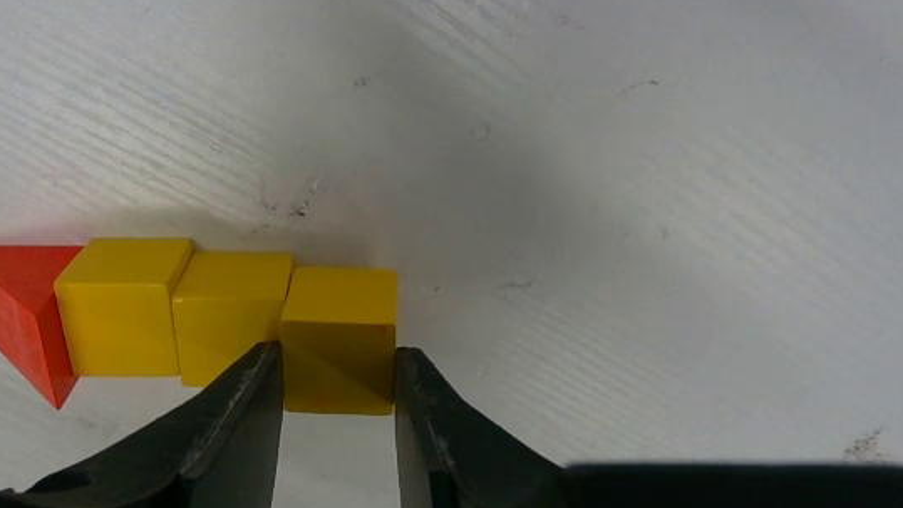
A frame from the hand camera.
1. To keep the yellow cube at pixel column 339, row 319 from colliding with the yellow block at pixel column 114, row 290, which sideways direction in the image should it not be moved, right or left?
left
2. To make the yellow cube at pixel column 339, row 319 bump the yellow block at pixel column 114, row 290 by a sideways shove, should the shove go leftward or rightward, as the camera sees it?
leftward
